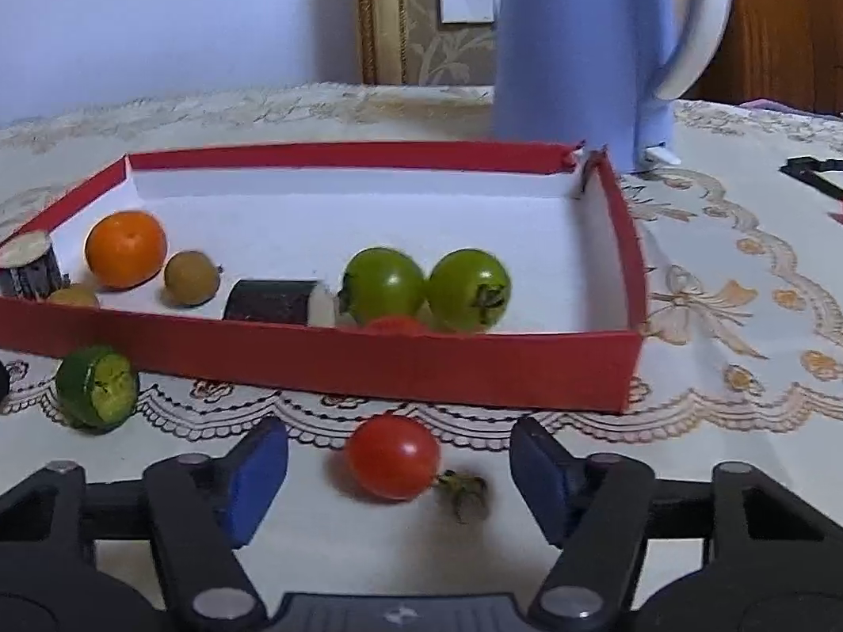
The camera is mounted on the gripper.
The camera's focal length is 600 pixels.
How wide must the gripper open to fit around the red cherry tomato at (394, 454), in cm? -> 2.7 cm
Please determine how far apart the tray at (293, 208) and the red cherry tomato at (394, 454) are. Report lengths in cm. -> 22.4 cm
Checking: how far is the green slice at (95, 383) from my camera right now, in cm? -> 18.8 cm
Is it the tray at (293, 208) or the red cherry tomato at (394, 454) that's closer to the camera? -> the red cherry tomato
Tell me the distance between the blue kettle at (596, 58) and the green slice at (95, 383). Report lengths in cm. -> 35.5 cm
